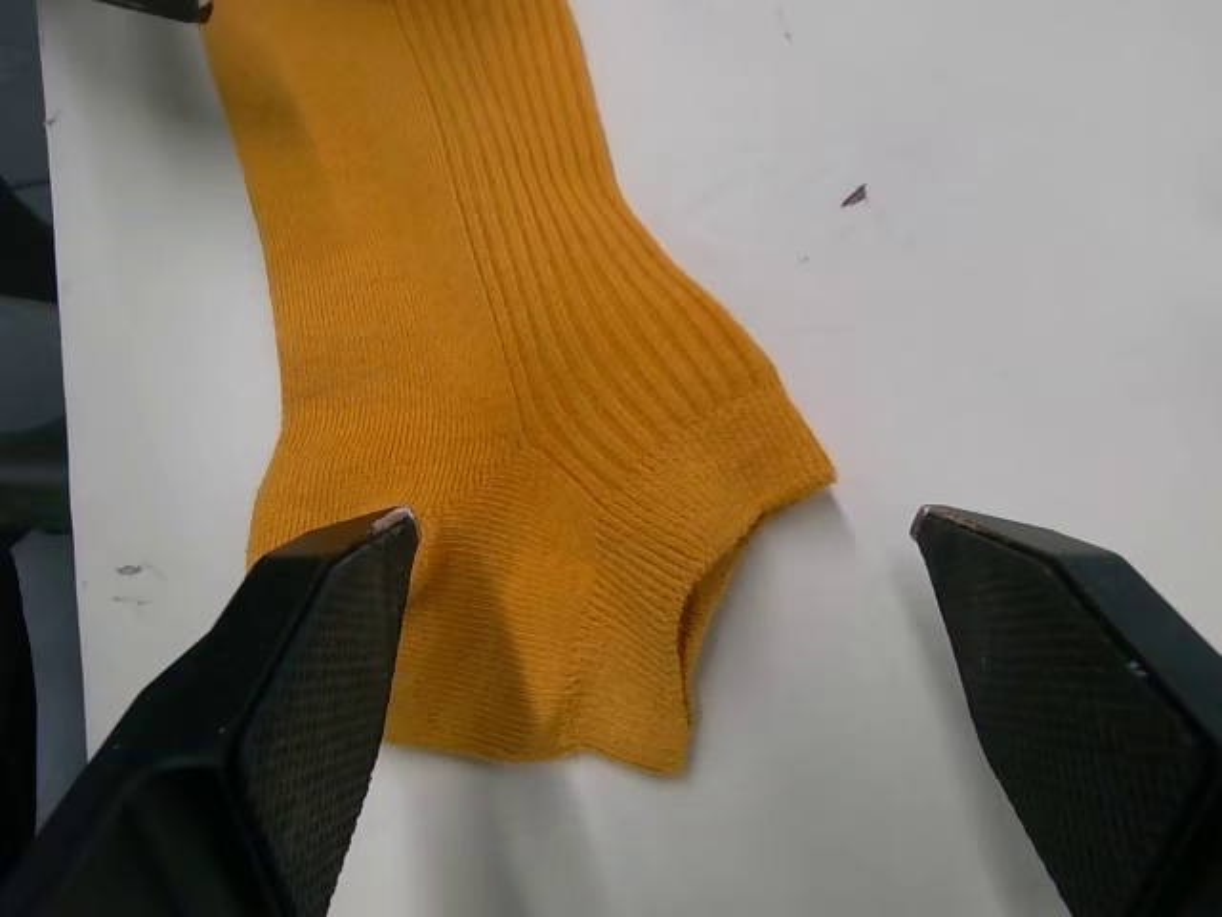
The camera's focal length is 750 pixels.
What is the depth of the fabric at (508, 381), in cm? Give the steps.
Real size ≈ 8.6 cm
Endpoints: (283, 401), (766, 359)
Size in pixels = sqrt((766 - 283)^2 + (401 - 359)^2) = 485 px
Distance = focal length * real size / size in pixels = 750 * 8.6 / 485 = 13.3 cm
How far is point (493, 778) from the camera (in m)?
0.115
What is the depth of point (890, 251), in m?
0.146
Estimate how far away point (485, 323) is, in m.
0.137
